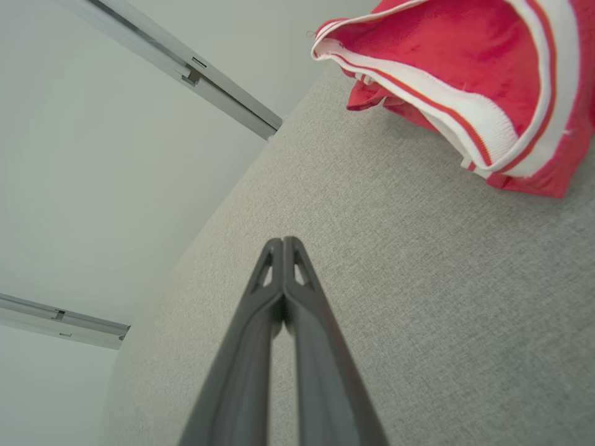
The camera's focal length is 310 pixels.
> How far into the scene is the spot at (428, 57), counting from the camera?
19.0 centimeters from the camera.
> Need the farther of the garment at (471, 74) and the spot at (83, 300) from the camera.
The spot at (83, 300) is the farther one.
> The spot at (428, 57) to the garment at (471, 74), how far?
My estimate is 2.9 centimeters.
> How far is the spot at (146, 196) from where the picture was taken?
Approximately 86.8 centimeters.
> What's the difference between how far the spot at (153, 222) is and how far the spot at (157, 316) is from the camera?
Estimated 43.8 centimeters.
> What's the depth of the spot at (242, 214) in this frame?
The depth is 41.4 centimeters.
